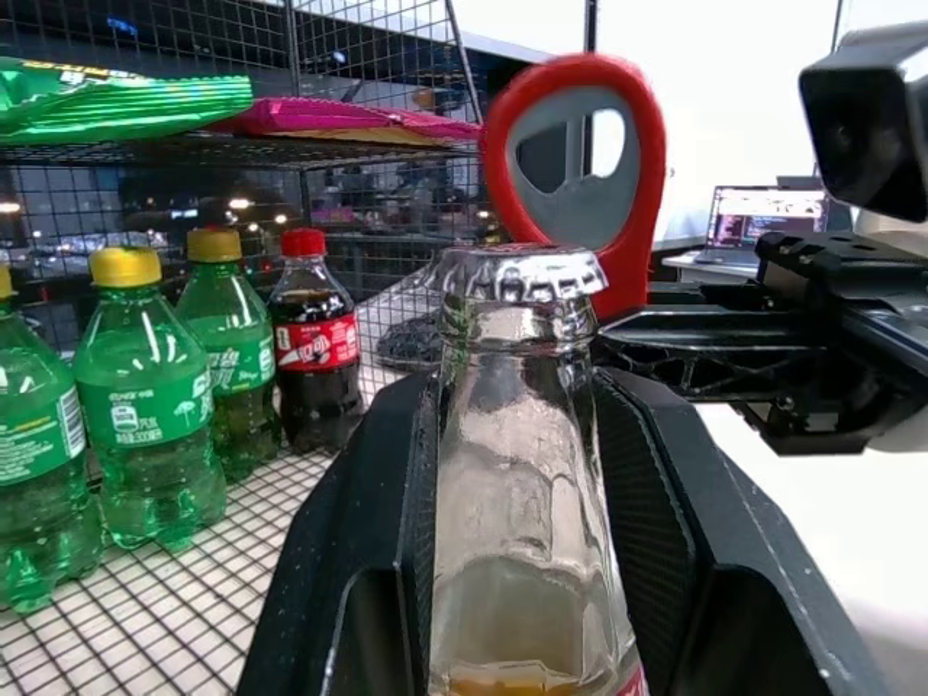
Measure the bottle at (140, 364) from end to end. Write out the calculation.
True span: about 16.1 cm
Endpoints: (124, 248), (166, 547)
Span in the image = sqrt((166 - 124)^2 + (547 - 248)^2) = 302 px
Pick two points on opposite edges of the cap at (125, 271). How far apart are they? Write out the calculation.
True span: about 1.9 cm
Endpoints: (125, 247), (125, 286)
Span in the image = 286 - 247 = 39 px
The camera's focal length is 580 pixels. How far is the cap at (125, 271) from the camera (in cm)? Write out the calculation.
Depth = focal length * true span / span in the image = 580 * 1.9 / 39 = 28.3 cm
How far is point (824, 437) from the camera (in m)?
0.14
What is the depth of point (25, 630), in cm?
25.5
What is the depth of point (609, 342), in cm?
13.4
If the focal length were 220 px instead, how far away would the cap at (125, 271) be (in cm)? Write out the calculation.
Depth = focal length * true span / span in the image = 220 * 1.9 / 39 = 10.7 cm
